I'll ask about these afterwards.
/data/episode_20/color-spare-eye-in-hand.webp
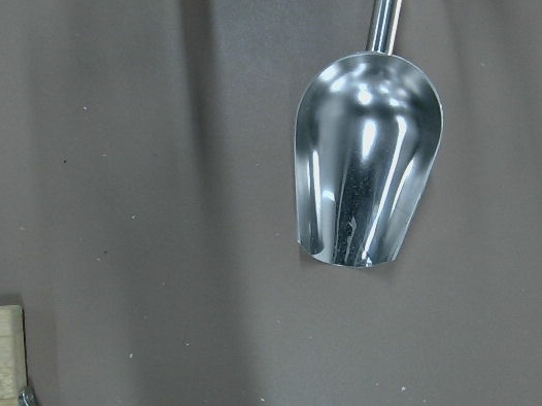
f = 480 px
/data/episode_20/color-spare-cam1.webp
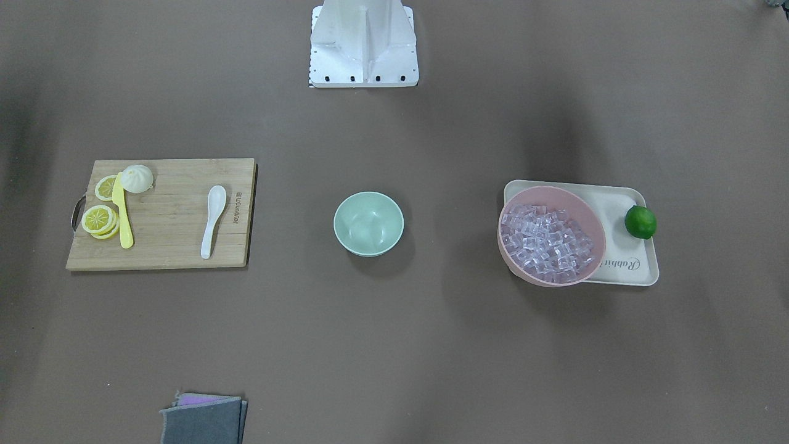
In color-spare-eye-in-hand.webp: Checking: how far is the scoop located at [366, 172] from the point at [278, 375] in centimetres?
16.2cm
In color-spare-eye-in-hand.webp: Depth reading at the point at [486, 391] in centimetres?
That's 34.4cm.
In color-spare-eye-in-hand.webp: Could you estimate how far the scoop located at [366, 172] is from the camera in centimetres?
I'd say 32.9cm.
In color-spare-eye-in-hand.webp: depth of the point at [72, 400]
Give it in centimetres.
About 35.5cm from the camera.
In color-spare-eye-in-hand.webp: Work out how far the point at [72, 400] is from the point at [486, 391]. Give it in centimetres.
Around 30.7cm, point to point.
